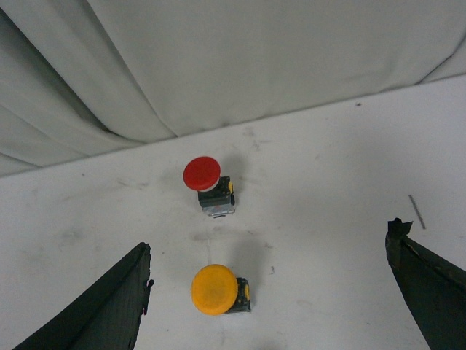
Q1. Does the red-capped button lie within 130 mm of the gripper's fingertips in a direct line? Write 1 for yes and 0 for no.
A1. 0

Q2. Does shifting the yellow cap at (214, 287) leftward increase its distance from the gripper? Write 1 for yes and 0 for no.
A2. 1

